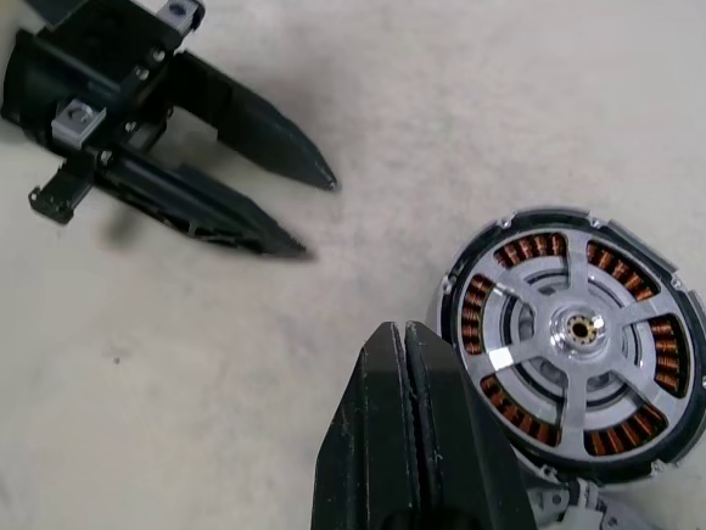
> Between the silver spoked rotor at (581,330) and the surface at (587,134), what's closest to the camera?
I'd say the silver spoked rotor at (581,330).
> Between the surface at (0,33) and the surface at (515,42), what's closest to the camera?
I'd say the surface at (0,33).
> Between the surface at (127,401) and the surface at (357,22), what's closest to the camera?
I'd say the surface at (127,401).
